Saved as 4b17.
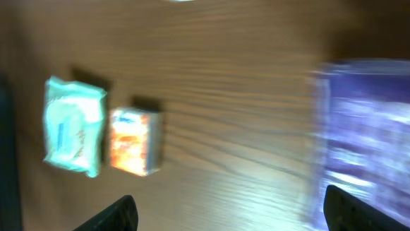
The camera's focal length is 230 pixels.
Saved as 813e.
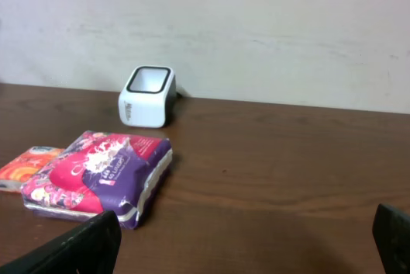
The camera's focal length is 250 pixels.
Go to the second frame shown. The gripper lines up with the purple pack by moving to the left.
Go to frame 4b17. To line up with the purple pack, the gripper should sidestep right.
